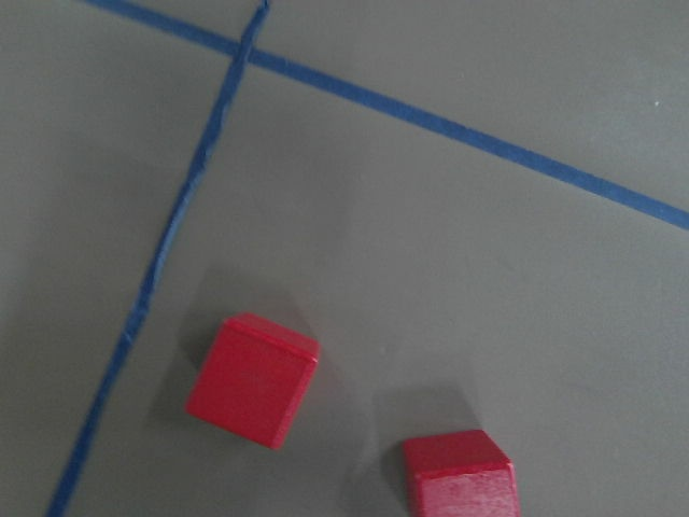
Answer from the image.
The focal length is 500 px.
Under 12 centimetres from the camera, the spot at (685, 405)? no
How far is the spot at (22, 334) from me, looking through this camera (centimetres)? Don't use digits. twenty-nine centimetres
What's the distance between the spot at (216, 466) and the spot at (380, 495) (centimetres)? Don't use digits. ten centimetres
The spot at (44, 44) is how far from the camera (centimetres)? Don't use digits. twenty-nine centimetres
If I'm looking through this camera, how far away is the spot at (380, 495) (centimetres)? Don't use digits. twenty-nine centimetres
depth from camera for the spot at (510, 377)
Give it in centimetres. Don't use digits. thirty centimetres
